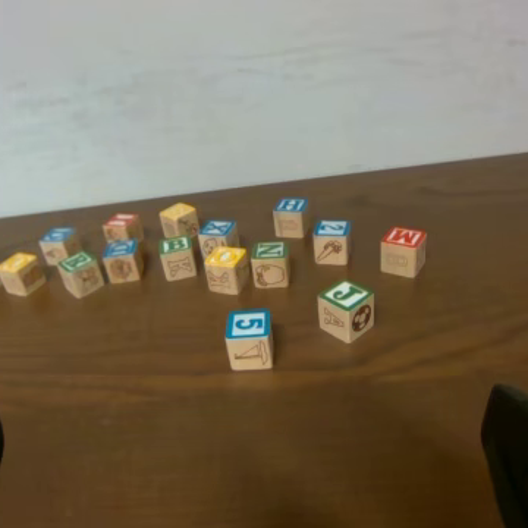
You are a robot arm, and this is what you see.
Are my finger tips less than 50cm off from the yellow block located at (226, 257)?

yes

